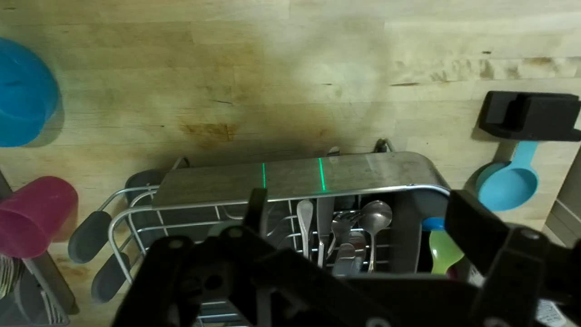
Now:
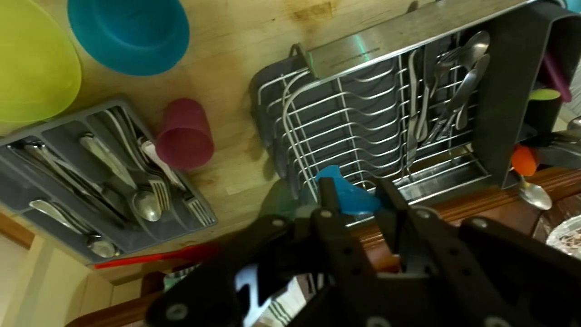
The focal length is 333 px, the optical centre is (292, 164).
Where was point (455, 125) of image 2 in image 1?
hidden
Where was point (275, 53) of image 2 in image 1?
[162, 159]
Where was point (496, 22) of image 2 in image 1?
[396, 197]
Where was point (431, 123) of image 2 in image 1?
hidden
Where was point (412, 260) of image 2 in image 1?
on the gripper
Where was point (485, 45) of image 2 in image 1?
[387, 218]
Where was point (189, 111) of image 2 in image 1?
[43, 193]
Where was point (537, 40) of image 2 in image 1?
[414, 233]
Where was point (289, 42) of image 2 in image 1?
[178, 152]
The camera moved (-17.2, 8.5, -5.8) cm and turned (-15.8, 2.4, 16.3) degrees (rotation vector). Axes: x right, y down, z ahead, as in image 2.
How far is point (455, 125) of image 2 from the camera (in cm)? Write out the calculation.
Same point in image 1: hidden, so can't triangulate
Estimated depth ≈ 57.8 cm
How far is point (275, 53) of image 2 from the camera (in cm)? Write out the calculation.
Same point in image 1: (162, 159)
Lens distortion: small
Without the rotation = (162, 159) rotated by (15.8, -2.4, -16.3) degrees = (133, 106)
Disparity in x = 133 - 275 = -142 px
Pixels from centre = 133 - 292 = -159 px
Depth = (focal length · move right - pixels from centre · move ahead) / disparity = (333 · (-17.2) - (-159) · (-5.8)) / (-142) = (-5727.6 - 922.2) / (-142) = -6649.8 / (-142) = 46.8 cm
